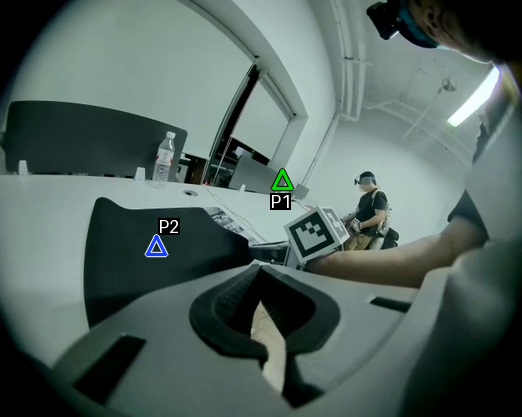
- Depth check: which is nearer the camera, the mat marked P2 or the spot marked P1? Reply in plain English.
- Between the mat marked P2 and the spot marked P1, the one more in the foreground is the mat marked P2.
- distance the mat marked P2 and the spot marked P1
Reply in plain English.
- The straight-line distance between the mat marked P2 and the spot marked P1 is 50.0 inches.
